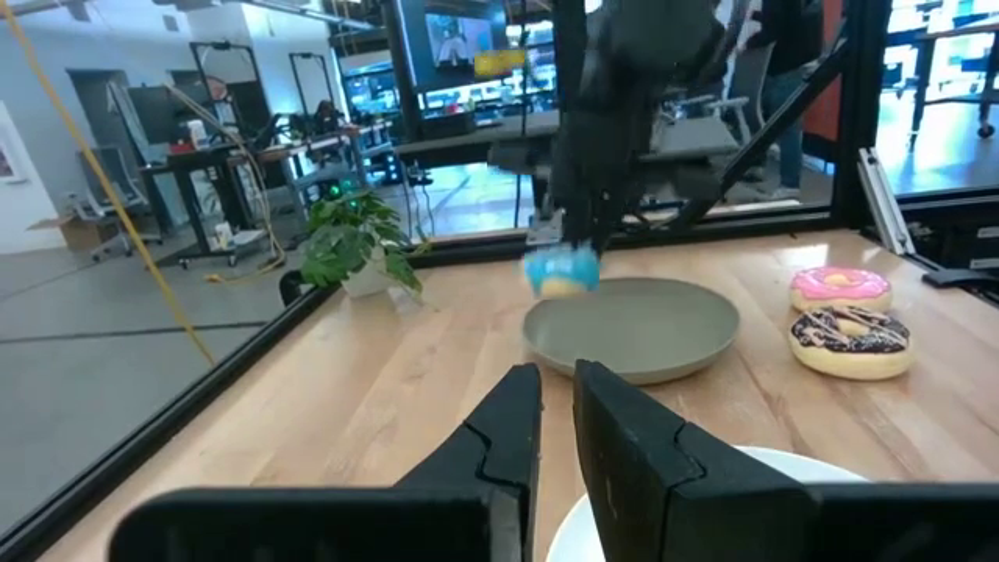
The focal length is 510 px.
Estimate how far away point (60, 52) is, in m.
3.701
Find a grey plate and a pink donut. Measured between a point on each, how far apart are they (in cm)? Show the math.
Grey plate: at (653, 327), depth ≈ 48.8 cm
Pink donut: at (823, 286), depth ≈ 46.9 cm
Difference across the image ≈ 16.0 cm
Depth difference = 48.8 − 46.9 = 1.9 cm
Distance = √(difference across the image² + depth difference²) = √(16.0² + 1.9²) = 16.1 cm
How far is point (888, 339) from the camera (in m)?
0.377
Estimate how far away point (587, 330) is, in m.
0.497
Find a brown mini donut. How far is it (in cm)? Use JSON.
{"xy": [851, 342], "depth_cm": 38.0}
